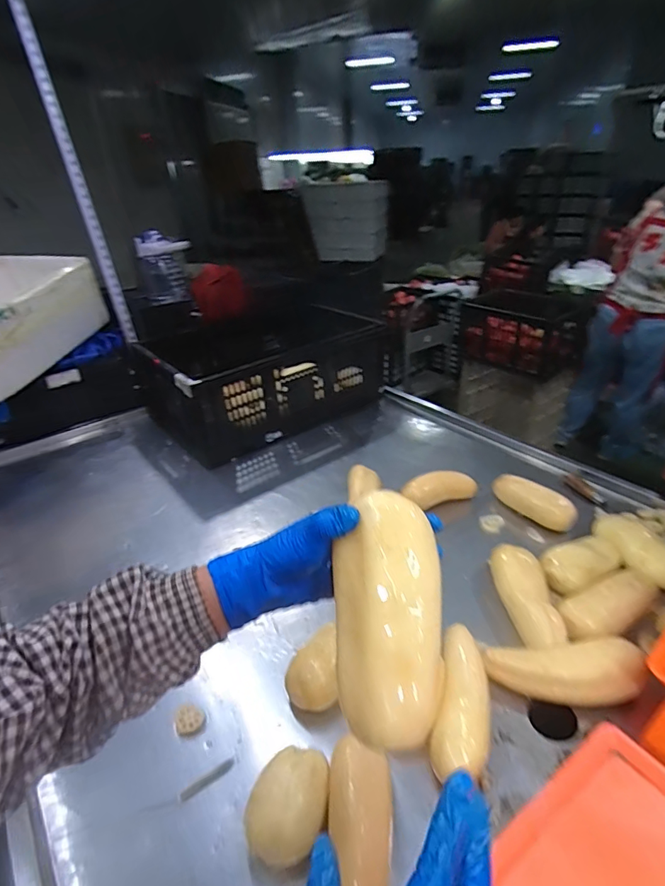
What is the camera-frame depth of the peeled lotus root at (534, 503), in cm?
92.0
